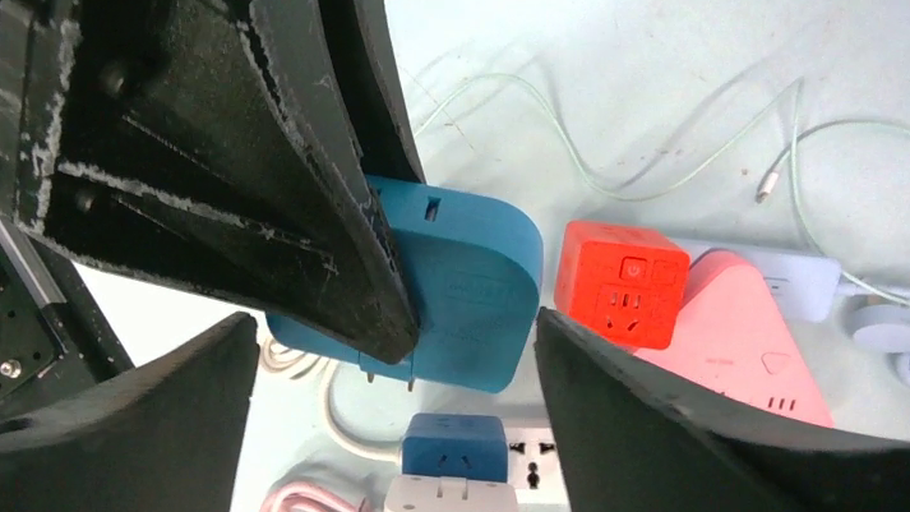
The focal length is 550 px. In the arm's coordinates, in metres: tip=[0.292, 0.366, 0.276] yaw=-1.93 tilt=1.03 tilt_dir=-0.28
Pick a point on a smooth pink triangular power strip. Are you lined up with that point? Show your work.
Smooth pink triangular power strip: pixel (733, 350)
Going straight down, the gripper lands at: (395, 319)
Offset right in the picture: about 0.184 m
Offset up in the picture: about -0.014 m
Picture right, in the arm's axes = (cos(yaw), sin(yaw)) = (cos(-1.93), sin(-1.93)) = (-0.352, -0.936)
Picture up, in the arm's axes = (-sin(yaw), cos(yaw)) = (0.936, -0.352)
Move = offset right * picture right + offset up * picture up = 0.184 * (-0.352, -0.936) + (-0.014) * (0.936, -0.352) = (-0.078, -0.167) m
Goal = tip + move = (0.292, 0.366) + (-0.078, -0.167) = (0.214, 0.199) m
Length of the move = sqrt((-0.078)^2 + (-0.167)^2) = 0.184 m
Lined up (within 0.02 m)? 0.184 >= 0.02, so no
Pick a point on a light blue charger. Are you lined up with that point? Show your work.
Light blue charger: pixel (470, 244)
Going straight down, the gripper lands at: (395, 319)
Offset right in the picture: about 0.019 m
Offset up in the picture: about 0.014 m
Picture right, in the arm's axes = (cos(yaw), sin(yaw)) = (cos(-1.93), sin(-1.93)) = (-0.352, -0.936)
Picture up, in the arm's axes = (-sin(yaw), cos(yaw)) = (0.936, -0.352)
Move = offset right * picture right + offset up * picture up = 0.019 * (-0.352, -0.936) + 0.014 * (0.936, -0.352) = (0.006, -0.023) m
Goal = tip + move = (0.292, 0.366) + (0.006, -0.023) = (0.298, 0.343) m
Length of the move = sqrt(0.006^2 + (-0.023)^2) = 0.024 m
Lined up (within 0.02 m)? 0.024 >= 0.02, so no
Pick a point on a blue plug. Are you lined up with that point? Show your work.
Blue plug: pixel (455, 444)
Going straight down, the gripper lands at: (395, 319)
Offset right in the picture: about 0.013 m
Offset up in the picture: about -0.066 m
Picture right, in the arm's axes = (cos(yaw), sin(yaw)) = (cos(-1.93), sin(-1.93)) = (-0.352, -0.936)
Picture up, in the arm's axes = (-sin(yaw), cos(yaw)) = (0.936, -0.352)
Move = offset right * picture right + offset up * picture up = 0.013 * (-0.352, -0.936) + (-0.066) * (0.936, -0.352) = (-0.066, 0.011) m
Goal = tip + move = (0.292, 0.366) + (-0.066, 0.011) = (0.226, 0.377) m
Length of the move = sqrt((-0.066)^2 + 0.011^2) = 0.067 m
Lined up (within 0.02 m)? 0.067 >= 0.02, so no
